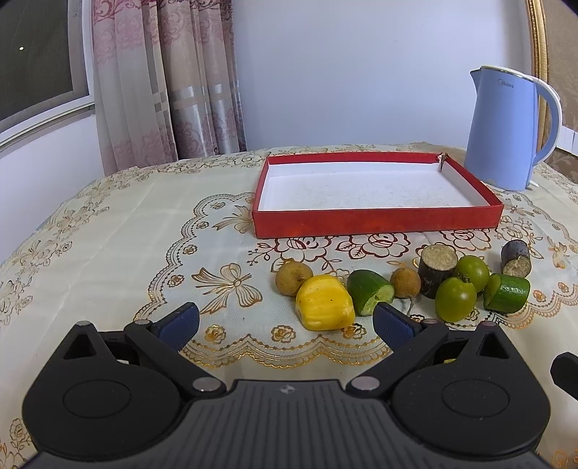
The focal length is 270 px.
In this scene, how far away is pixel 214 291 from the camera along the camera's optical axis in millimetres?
232

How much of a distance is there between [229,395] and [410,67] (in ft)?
3.77

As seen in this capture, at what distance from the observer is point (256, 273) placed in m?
0.25

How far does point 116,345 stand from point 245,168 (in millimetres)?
440

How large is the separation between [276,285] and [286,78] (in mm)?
1124

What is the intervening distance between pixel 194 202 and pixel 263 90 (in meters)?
0.97

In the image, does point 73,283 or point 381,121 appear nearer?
point 73,283

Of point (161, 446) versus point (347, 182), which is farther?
point (347, 182)

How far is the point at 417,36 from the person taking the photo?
71.9cm

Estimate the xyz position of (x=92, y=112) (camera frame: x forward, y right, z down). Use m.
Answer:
(0.685, -0.685, -0.447)

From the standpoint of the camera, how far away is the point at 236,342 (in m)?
0.19

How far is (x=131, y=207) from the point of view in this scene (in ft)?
1.31

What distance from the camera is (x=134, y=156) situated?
0.73 metres

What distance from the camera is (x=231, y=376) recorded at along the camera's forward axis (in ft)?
0.54

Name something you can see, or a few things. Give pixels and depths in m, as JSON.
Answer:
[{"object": "worktop", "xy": [108, 224], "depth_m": 0.362}, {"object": "yellow fruit", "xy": [323, 302], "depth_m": 0.190}, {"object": "red box", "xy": [376, 218], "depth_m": 0.272}, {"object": "brown round fruit", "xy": [293, 279], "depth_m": 0.212}]

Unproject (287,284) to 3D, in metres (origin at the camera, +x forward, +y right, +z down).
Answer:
(0.213, 0.000, 0.035)

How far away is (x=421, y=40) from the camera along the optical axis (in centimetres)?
72.1

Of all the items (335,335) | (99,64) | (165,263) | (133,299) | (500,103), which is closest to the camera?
(335,335)
